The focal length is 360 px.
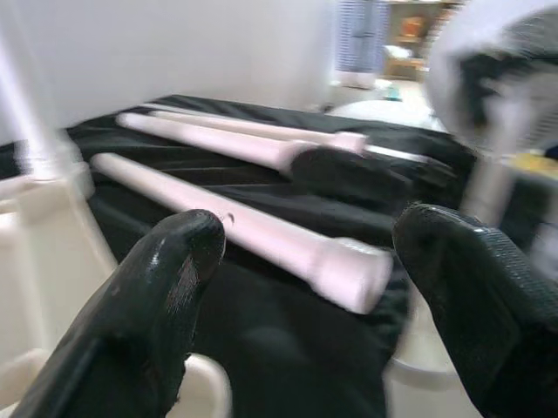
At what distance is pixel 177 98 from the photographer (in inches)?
28.62

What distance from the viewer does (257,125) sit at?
1.619 feet

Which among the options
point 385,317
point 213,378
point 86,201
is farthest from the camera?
point 86,201

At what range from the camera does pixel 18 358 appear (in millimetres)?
184

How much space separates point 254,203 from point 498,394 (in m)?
0.305

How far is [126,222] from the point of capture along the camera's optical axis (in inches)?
12.75

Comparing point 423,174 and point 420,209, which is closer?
point 420,209

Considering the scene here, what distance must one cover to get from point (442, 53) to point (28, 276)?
1.828 feet

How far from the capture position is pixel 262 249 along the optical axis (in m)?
0.286

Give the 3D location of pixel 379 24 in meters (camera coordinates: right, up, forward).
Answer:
(0.310, 0.585, 1.095)

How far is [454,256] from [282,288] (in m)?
0.197

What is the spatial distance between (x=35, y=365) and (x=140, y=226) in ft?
0.509

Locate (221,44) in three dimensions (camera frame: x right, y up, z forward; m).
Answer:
(-0.146, 0.403, 0.849)

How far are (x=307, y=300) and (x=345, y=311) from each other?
0.091 feet

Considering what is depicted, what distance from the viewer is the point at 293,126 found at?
575mm

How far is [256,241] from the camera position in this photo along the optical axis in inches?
11.37

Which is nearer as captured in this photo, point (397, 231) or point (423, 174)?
point (397, 231)

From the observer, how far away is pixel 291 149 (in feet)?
1.359

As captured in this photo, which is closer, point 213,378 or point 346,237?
point 213,378

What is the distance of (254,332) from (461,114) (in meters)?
0.444

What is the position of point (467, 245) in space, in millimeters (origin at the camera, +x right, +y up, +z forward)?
(37, -7, 70)

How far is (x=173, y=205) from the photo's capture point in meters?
0.338

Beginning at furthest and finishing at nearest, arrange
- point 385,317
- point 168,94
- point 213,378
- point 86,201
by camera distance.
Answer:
point 168,94
point 86,201
point 385,317
point 213,378
